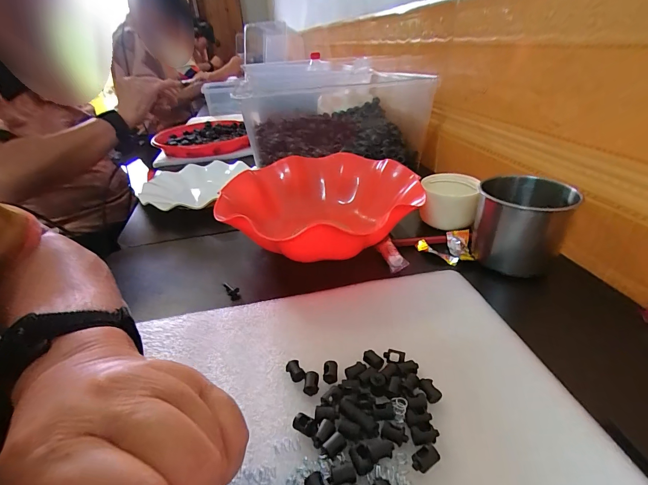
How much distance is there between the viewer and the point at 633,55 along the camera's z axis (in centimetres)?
26.1

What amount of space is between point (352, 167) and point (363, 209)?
75 mm

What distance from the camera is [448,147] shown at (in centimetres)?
52.9

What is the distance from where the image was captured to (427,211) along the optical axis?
1.263 ft

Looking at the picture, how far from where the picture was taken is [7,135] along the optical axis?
496mm

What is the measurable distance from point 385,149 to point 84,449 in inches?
20.07

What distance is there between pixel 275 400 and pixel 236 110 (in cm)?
108.2

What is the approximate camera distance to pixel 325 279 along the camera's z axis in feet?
1.134

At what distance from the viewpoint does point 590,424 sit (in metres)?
0.191

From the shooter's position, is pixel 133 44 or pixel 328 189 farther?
pixel 133 44

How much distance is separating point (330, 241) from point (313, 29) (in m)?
1.168

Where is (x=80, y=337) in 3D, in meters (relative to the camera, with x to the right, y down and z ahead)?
(-0.133, 0.052, 0.183)

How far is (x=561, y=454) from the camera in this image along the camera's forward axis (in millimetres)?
179

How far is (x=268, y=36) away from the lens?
1635mm

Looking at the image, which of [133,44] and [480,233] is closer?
[480,233]

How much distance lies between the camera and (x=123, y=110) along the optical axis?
25.22 inches

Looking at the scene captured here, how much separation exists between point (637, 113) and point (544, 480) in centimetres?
27.8

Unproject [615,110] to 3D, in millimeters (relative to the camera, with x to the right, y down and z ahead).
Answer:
(244, -110, 279)

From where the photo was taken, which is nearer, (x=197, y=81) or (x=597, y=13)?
(x=597, y=13)

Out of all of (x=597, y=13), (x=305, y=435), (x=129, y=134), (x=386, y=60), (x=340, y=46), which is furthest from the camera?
(x=340, y=46)

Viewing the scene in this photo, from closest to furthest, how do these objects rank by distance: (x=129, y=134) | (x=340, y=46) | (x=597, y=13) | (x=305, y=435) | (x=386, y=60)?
(x=305, y=435) < (x=597, y=13) < (x=129, y=134) < (x=386, y=60) < (x=340, y=46)

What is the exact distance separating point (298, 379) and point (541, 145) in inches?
14.05

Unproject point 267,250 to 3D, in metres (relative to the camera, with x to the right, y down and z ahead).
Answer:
(-0.062, 0.009, 0.370)
